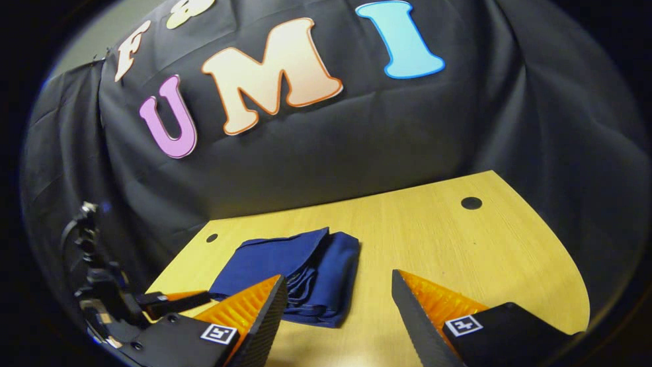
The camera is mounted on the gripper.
Of the two, the spot at <443, 223> and the spot at <258, 237>, which one is farther back?
Answer:
the spot at <258, 237>
Of the spot at <289, 211> and the spot at <268, 138>, which has the smaller depth?
Answer:
the spot at <268, 138>
Compute the depth of the spot at <338, 250> in camera coordinates. (Unit: mm)
Answer:
414 mm
How much distance separates the camera from the spot at <278, 231>, in mm?
Answer:
655 mm
I'd like the distance from the camera to the spot at <501, 289>. (Unit: mm)
Answer:
236 mm
